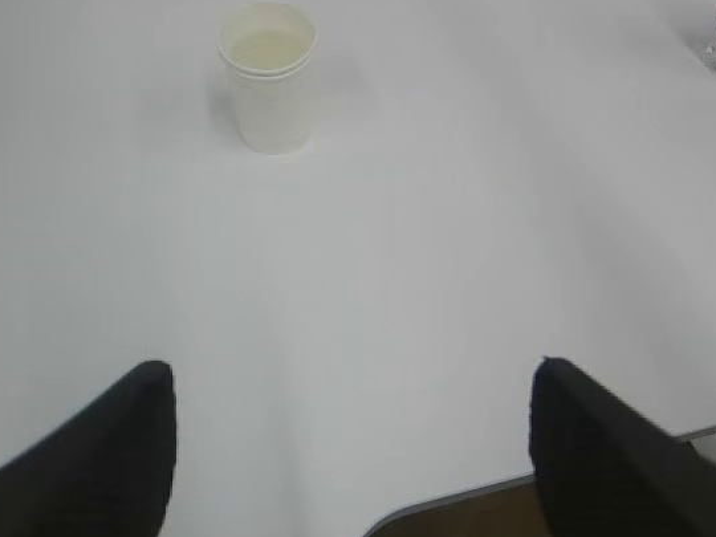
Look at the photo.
Distance, the spot at pixel <291, 344> to the cup seen at <269, 74>? A rough figure will do.
=> 17 centimeters
Camera distance of the spot at pixel <642, 153>? A rough figure will do.
=> 49 centimeters
What's farther from the viewpoint: the spot at pixel <291, 344> or the spot at pixel <236, 178>?
=> The spot at pixel <236, 178>
